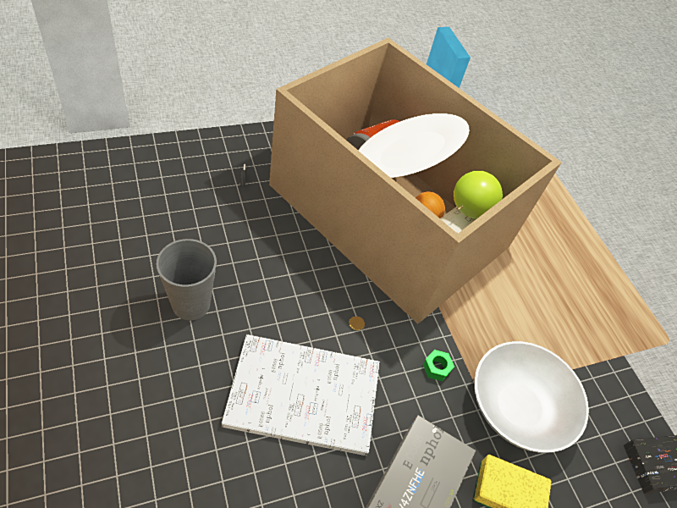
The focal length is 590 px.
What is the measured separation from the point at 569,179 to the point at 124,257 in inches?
76.39

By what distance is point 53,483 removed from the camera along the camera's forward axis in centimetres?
74.7

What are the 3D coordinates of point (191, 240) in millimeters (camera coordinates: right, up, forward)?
(-214, 19, 860)

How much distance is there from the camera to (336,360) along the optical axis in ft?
2.924

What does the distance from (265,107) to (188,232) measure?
4.858ft

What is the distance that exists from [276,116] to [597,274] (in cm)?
64.5

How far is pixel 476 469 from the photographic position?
2.744 feet

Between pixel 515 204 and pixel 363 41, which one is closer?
pixel 515 204

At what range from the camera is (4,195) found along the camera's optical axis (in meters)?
1.001

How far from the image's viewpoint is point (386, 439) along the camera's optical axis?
843mm

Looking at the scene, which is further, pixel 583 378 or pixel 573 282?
pixel 573 282

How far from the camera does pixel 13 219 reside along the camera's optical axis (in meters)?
0.974

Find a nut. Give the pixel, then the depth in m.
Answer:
(436,372), 0.896 m

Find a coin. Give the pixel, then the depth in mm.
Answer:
(356, 323), 948 mm

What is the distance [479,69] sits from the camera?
275.3cm

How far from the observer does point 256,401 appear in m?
0.835

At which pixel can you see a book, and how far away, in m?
[303, 395], 0.850 m

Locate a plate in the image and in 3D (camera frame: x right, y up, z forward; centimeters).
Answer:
[415, 143], at (12.6, 18.0, 96.4)

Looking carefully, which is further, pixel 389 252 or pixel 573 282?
pixel 573 282

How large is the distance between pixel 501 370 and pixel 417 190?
1.272ft

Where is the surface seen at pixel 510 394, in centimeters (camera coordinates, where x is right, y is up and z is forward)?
(26.5, -21.7, 90.9)
